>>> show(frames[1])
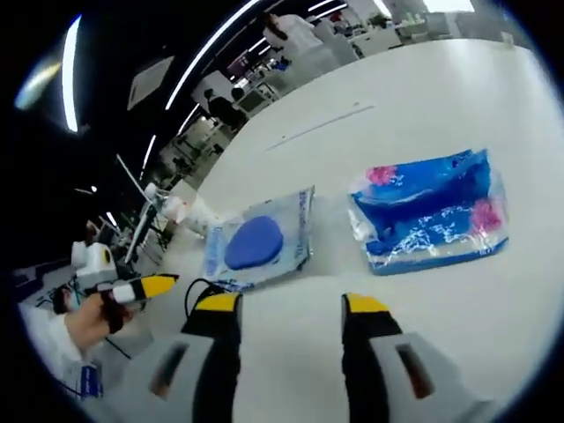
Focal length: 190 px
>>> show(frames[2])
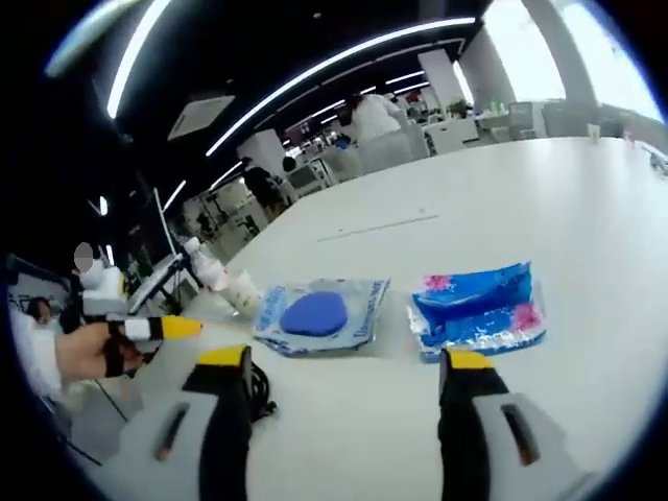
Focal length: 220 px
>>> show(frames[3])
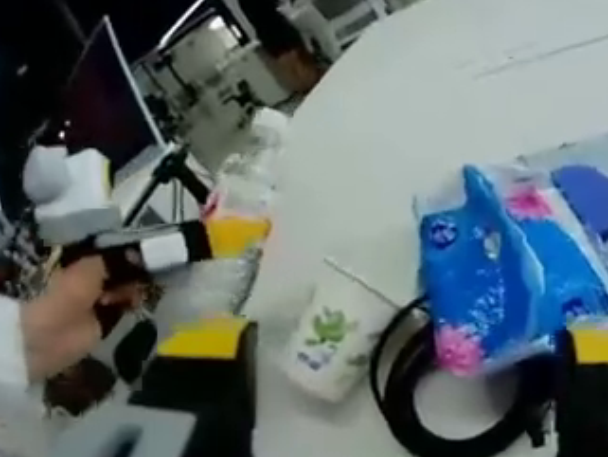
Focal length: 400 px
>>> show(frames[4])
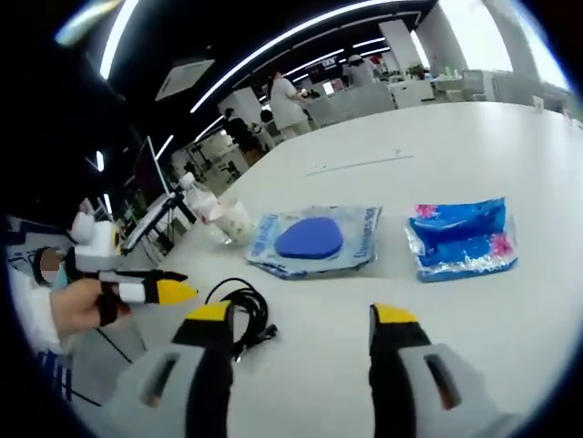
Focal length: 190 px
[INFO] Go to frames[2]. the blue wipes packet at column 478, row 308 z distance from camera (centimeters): 18.2
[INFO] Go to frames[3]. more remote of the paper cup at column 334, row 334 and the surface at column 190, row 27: surface at column 190, row 27
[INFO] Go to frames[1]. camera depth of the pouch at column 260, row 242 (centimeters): 23.5
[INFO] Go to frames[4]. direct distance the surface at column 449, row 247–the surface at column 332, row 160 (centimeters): 41.5
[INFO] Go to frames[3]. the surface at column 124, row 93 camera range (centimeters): 58.5
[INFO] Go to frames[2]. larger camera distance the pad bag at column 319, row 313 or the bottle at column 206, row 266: bottle
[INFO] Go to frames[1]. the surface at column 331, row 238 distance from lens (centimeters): 18.5
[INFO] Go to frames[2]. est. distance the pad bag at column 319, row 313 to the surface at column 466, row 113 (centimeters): 343.0
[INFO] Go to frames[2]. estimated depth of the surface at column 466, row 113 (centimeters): 229.5
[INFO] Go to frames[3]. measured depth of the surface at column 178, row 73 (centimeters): 503.8
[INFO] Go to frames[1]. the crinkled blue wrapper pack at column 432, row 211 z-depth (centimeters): 11.8
